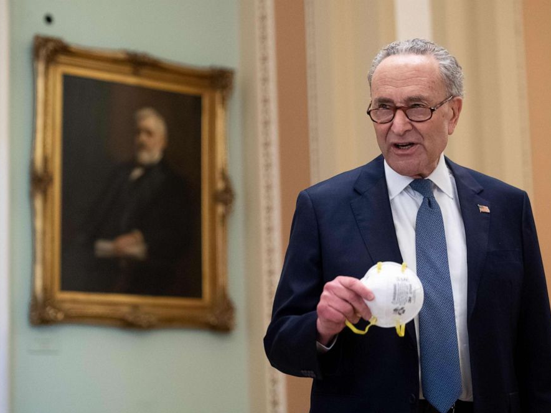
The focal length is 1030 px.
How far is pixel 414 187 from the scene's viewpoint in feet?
12.0

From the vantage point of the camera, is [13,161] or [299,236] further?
[13,161]

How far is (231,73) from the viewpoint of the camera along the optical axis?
9.80 metres

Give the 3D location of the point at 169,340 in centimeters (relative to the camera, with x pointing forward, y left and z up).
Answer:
(916, 95, -120)

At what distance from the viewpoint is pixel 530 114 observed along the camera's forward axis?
7.45m

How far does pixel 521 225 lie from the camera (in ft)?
12.1

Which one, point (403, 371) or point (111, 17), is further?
point (111, 17)

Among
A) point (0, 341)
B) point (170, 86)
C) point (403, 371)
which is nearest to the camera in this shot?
point (403, 371)

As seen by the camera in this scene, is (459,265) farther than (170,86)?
No

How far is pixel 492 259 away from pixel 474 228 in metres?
0.13

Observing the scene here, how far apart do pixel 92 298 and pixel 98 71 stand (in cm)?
203

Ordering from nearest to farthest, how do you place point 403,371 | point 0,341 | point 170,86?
1. point 403,371
2. point 0,341
3. point 170,86

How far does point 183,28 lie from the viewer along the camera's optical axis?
9761 mm

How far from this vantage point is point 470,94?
291 inches

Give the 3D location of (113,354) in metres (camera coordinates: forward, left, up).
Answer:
(8.77, 1.39, -1.27)

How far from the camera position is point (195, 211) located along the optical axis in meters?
9.54

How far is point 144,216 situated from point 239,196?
3.49 feet

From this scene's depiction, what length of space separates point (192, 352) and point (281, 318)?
19.7 ft

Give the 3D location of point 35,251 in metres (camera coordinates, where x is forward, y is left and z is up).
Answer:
(8.45, 1.98, -0.37)

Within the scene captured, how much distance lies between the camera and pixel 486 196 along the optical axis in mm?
3713

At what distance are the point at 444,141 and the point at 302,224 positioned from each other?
0.62 meters

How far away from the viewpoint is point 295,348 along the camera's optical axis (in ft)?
10.7

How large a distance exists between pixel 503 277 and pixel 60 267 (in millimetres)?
5728
